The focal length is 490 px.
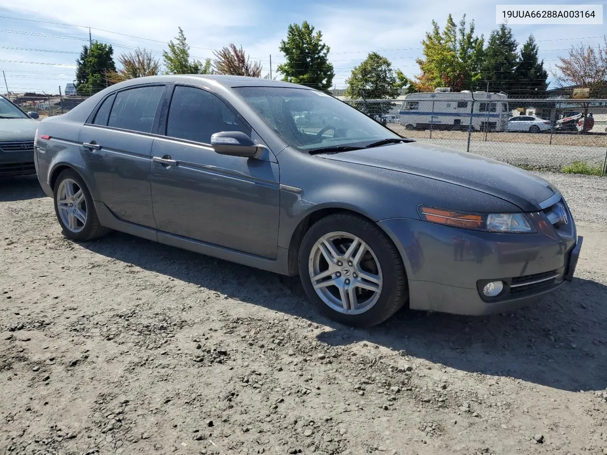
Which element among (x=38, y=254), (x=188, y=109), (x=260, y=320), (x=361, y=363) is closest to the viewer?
(x=361, y=363)

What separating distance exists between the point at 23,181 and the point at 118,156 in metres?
5.64

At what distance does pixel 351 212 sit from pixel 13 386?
215 centimetres

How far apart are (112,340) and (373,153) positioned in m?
2.17

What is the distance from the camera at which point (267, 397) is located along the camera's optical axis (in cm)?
249

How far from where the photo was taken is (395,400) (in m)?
2.48

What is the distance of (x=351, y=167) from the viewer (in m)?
3.23

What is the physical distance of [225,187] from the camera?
143 inches

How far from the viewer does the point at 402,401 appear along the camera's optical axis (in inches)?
97.7

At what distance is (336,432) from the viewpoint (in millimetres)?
2232

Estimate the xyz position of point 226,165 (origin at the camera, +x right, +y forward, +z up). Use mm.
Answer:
(-570, 3633, 461)

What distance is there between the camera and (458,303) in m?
2.91

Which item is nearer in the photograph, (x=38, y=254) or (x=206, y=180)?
(x=206, y=180)

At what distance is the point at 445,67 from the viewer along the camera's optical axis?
42.3 m

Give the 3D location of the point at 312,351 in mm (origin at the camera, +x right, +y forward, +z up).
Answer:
(53, 2967, -757)

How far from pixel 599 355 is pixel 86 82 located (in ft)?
196

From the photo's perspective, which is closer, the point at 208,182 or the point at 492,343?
the point at 492,343

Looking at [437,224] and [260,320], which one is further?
[260,320]

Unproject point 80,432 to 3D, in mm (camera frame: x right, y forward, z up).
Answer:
(-1011, 2217, -932)

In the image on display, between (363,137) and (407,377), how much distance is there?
2.07 meters

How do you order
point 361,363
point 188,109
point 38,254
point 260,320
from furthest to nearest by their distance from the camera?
1. point 38,254
2. point 188,109
3. point 260,320
4. point 361,363

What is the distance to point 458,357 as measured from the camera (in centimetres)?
292

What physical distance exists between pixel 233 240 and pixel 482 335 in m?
1.88
